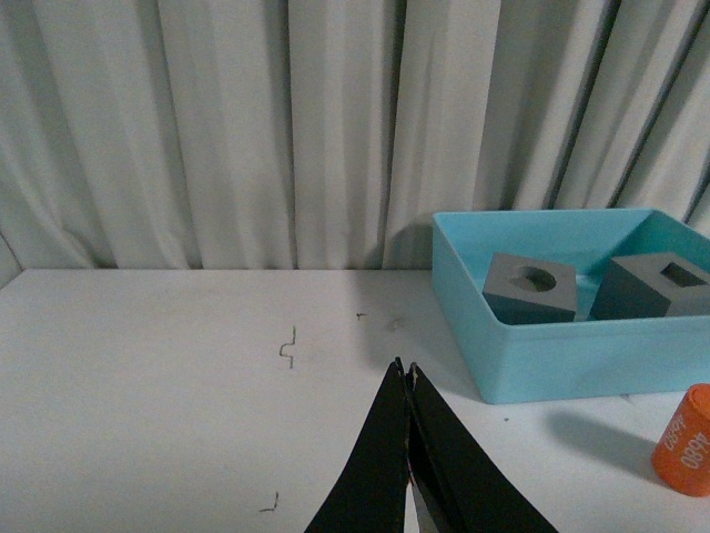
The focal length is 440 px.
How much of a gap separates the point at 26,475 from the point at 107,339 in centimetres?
17.2

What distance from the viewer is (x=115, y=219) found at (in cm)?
57.8

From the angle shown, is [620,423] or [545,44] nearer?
[620,423]

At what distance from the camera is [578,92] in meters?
0.52

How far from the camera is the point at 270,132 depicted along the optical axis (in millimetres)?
525

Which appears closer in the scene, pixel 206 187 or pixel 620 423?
pixel 620 423

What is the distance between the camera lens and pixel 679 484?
0.35 m

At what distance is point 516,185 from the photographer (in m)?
0.58

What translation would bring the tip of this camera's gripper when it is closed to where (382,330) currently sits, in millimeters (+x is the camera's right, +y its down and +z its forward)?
(24, 47, 429)

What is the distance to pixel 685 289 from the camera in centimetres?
45.6

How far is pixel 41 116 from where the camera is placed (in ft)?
1.71

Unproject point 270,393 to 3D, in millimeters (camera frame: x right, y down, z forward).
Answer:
(-85, 121, 443)

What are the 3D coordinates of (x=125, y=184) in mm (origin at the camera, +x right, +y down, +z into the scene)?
(-286, -110, 551)

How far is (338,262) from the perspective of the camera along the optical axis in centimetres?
63.7

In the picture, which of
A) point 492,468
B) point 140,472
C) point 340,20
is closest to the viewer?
point 492,468

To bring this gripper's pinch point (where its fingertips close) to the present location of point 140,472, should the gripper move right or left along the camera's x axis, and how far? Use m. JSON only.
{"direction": "left", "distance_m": 0.188}

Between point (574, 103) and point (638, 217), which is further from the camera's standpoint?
point (638, 217)

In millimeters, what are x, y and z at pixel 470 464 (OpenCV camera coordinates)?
(18, 30, 69)

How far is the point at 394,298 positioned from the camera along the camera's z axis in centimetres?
58.8

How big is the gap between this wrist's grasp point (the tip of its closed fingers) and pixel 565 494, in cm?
33.9

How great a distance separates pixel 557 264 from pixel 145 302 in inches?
19.85

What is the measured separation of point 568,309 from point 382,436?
1.330 ft

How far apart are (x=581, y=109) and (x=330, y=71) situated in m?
0.31

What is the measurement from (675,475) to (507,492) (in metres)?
0.40

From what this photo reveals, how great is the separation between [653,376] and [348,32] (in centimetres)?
46.3

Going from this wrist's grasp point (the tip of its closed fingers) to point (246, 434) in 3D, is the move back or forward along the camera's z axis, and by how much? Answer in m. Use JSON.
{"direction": "forward", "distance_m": 0.299}

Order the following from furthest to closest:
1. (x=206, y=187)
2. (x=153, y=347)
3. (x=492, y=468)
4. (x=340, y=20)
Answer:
(x=206, y=187) → (x=153, y=347) → (x=340, y=20) → (x=492, y=468)
